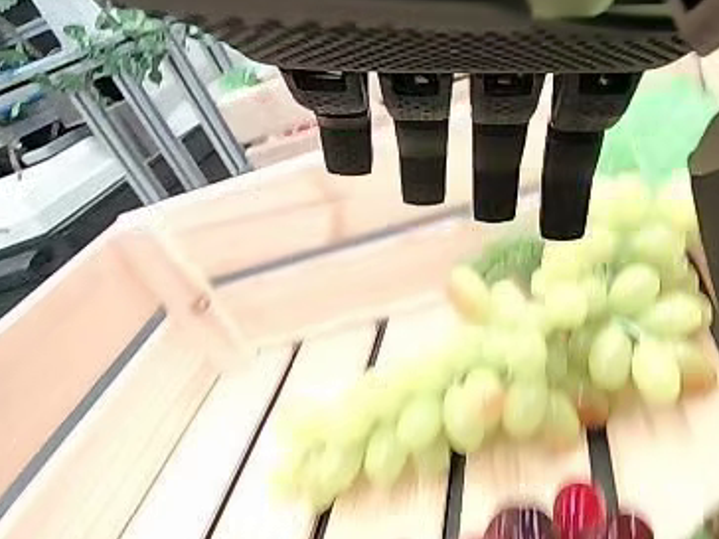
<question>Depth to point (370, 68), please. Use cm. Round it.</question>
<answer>9 cm</answer>
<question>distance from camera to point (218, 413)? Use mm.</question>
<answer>403 mm</answer>
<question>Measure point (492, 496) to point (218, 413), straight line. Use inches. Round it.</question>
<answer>8 in</answer>
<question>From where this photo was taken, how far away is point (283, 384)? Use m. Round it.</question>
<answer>0.39 m</answer>
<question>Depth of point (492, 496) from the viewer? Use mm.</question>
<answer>253 mm</answer>
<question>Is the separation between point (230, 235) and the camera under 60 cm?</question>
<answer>yes</answer>
